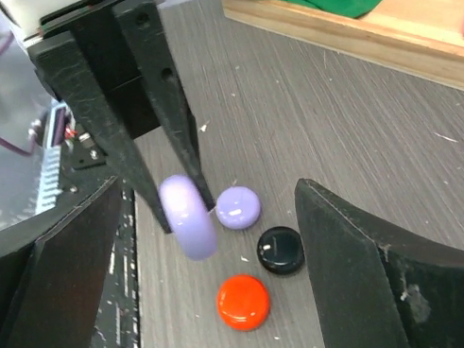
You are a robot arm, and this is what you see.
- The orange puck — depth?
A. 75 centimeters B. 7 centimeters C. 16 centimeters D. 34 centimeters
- D
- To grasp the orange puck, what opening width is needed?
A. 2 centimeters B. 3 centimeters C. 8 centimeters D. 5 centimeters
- D
